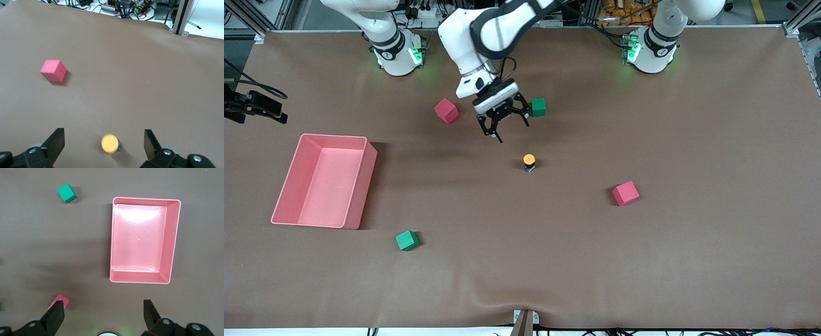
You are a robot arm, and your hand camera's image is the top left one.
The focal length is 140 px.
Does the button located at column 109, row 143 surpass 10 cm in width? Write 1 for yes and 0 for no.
0
